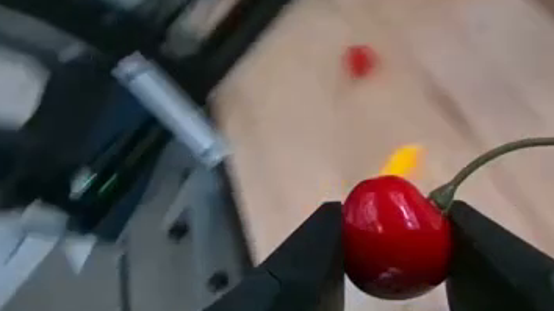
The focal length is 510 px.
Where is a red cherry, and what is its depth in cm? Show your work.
Pixel: (398, 230)
Endpoints: (397, 177), (397, 299)
Size in pixels = 299 − 177 = 122 px
True size ≈ 2.3 cm
Depth = focal length × true size ÷ size in pixels = 510 × 2.3 ÷ 122 = 9.6 cm
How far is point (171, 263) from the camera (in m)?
2.042
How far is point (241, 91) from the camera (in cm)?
58.2
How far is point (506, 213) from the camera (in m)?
0.323
